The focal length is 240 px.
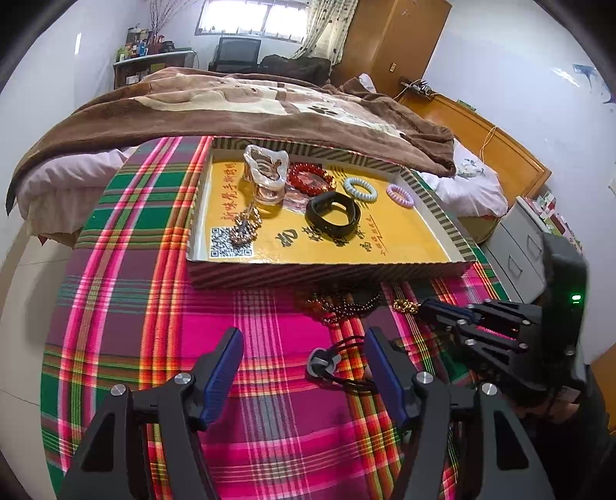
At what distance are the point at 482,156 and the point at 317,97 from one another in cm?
111.6

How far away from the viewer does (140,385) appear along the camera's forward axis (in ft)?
0.372

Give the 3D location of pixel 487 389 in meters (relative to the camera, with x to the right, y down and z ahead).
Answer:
(0.069, 0.045, 0.061)

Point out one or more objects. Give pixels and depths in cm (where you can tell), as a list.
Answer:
- pendant (327,362): 15.1 cm
- wardrobe (388,42)
- clear bracelet (265,173)
- black band (332,215)
- plaid cloth (123,269): 16.0 cm
- purple coil (400,194): 37.0 cm

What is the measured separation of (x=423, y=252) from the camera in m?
0.281

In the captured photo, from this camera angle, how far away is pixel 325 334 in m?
0.178

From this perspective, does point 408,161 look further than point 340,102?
No

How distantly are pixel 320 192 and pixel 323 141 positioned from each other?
358 millimetres

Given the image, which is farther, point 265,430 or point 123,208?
point 123,208

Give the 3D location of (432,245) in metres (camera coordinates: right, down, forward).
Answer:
(0.179, -0.032, 0.298)

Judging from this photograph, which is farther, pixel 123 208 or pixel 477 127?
pixel 477 127

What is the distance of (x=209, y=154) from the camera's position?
25.3 centimetres

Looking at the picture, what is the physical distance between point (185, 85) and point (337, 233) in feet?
3.118

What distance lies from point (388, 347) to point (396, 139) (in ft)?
3.487

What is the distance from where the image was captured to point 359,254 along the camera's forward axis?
0.240 meters

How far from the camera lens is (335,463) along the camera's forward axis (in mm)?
115

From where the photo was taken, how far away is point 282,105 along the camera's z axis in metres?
0.740

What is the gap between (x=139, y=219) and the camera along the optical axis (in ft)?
0.651
